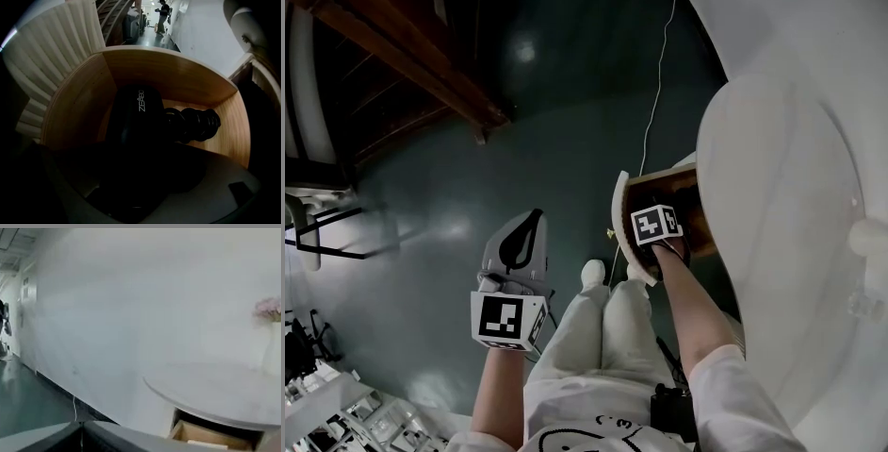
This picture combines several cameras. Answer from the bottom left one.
What's the camera depth reading for pixel (3, 235)? I need it in m. A rough figure will do. Number only.
1.6
Which is further into the scene, pixel (45, 258) or pixel (0, 289)?
pixel (0, 289)
which is nearer, pixel (177, 279) or pixel (72, 236)
pixel (177, 279)
what's the real distance pixel (0, 289) to pixel (130, 265)
I need it in m. A rough figure will do. Number only.
4.7
Estimate depth: pixel (148, 329). I need it in m. A rough figure will do. Number only.
1.2
